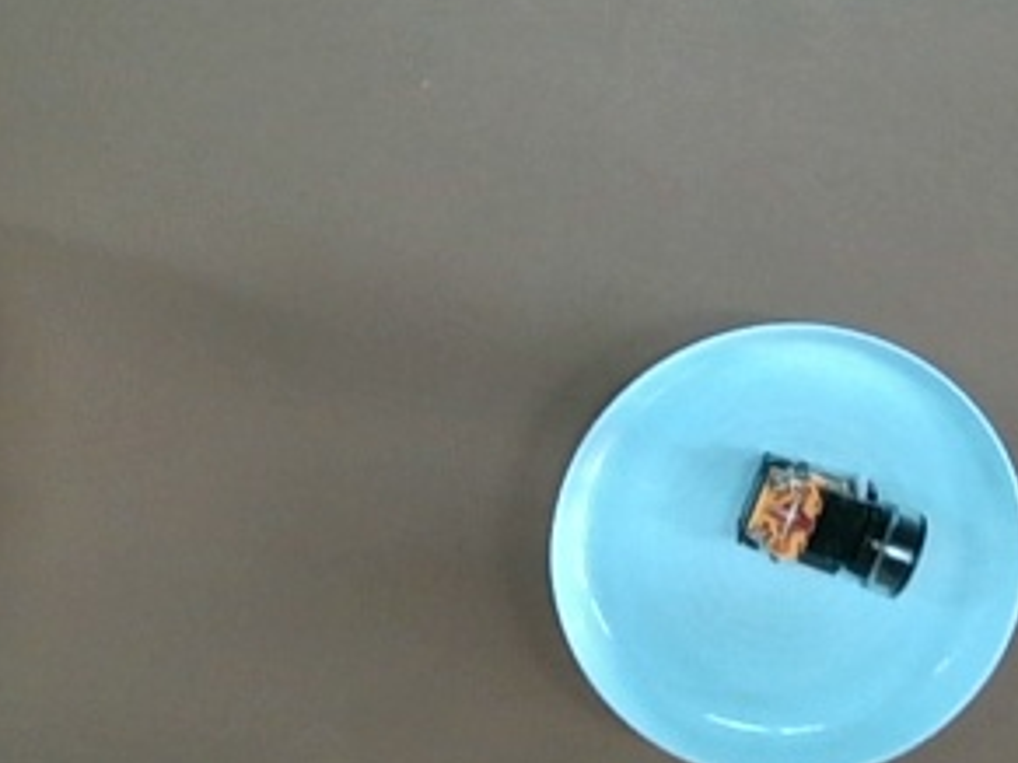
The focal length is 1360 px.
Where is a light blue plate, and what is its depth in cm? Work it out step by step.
Pixel: (764, 670)
Opposite edges: (624, 719), (958, 385)
Apparent size = sqrt((958 - 624)^2 + (719 - 385)^2) = 472 px
Real size ≈ 18.4 cm
Depth = focal length * real size / apparent size = 1360 * 18.4 / 472 = 53.0 cm
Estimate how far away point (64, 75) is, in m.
0.502
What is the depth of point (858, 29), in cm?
49.8
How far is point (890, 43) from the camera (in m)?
0.499
